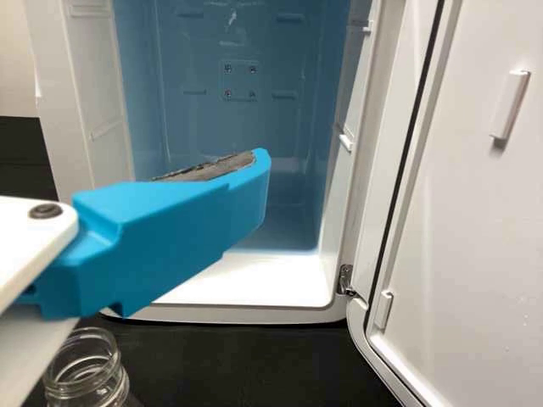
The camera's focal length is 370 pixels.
Prompt: what is distance of the spot at pixel x=417, y=368 to the camera
A) 9 centimeters
B) 29 centimeters
C) 16 centimeters
D) 51 centimeters
Response: B) 29 centimeters

Prompt: For this image, determine the depth of the spot at pixel x=95, y=89.
A) 69 centimeters
B) 32 centimeters
C) 14 centimeters
D) 150 centimeters
Response: B) 32 centimeters

Prompt: I want to know how far the spot at pixel x=172, y=142 is from the camera.
A) 27 centimeters
B) 15 centimeters
C) 48 centimeters
Response: C) 48 centimeters

Prompt: So how far away from us is the spot at pixel x=138, y=41 in this picture?
A) 39 centimeters
B) 9 centimeters
C) 4 centimeters
D) 19 centimeters
Response: A) 39 centimeters

Prompt: Out of the spot at pixel x=72, y=151 and the spot at pixel x=340, y=290, which is closer in?
A) the spot at pixel x=72, y=151
B) the spot at pixel x=340, y=290
Response: A) the spot at pixel x=72, y=151

Prompt: If I'm looking through this camera, how far away is the spot at pixel x=469, y=339?
A) 7 centimeters
B) 10 centimeters
C) 16 centimeters
D) 24 centimeters
Response: D) 24 centimeters

Prompt: I'd like to know the distance between the spot at pixel x=138, y=41 and the spot at pixel x=72, y=151.
A) 24 centimeters
B) 37 centimeters
C) 15 centimeters
D) 10 centimeters
Response: C) 15 centimeters

